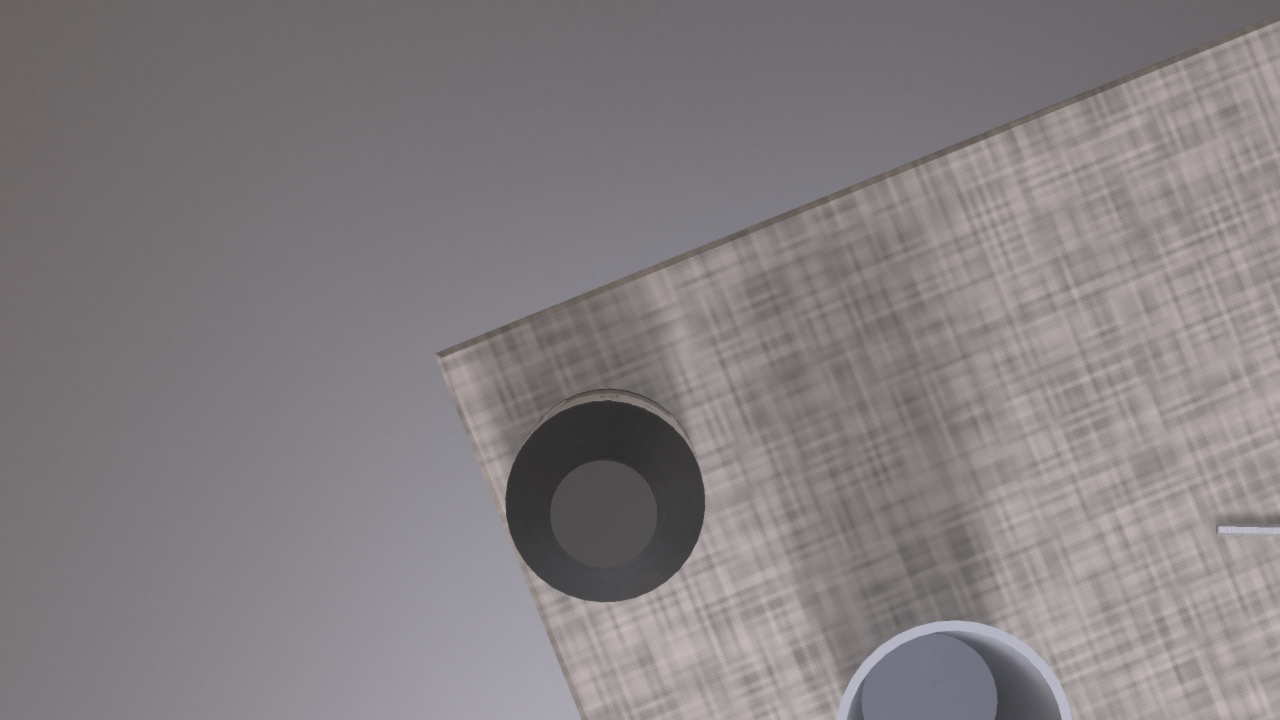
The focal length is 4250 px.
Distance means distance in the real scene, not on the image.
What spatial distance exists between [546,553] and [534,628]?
847 millimetres

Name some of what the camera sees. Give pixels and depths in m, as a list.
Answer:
- bottle (606, 496): 1.188 m

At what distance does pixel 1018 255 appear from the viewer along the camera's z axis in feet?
4.458

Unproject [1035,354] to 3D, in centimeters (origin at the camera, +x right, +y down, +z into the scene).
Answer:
(12.7, -0.2, 136.0)

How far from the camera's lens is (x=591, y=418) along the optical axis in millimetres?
1231

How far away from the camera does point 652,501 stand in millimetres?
1188

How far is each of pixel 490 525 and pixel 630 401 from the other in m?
0.802

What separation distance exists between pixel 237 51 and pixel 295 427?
0.185m

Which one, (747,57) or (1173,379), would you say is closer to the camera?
(1173,379)

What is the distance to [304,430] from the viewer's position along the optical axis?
2.066 m

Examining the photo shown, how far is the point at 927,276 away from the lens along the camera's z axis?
1359 mm

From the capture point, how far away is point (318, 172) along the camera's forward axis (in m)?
2.063

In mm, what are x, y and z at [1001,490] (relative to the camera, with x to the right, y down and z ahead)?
(116, 42, 1361)

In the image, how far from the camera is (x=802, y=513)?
1361 mm

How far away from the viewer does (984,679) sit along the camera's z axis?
4.456ft

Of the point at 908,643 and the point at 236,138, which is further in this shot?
the point at 236,138

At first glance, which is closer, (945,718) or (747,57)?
(945,718)

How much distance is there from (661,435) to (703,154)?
83.9 cm
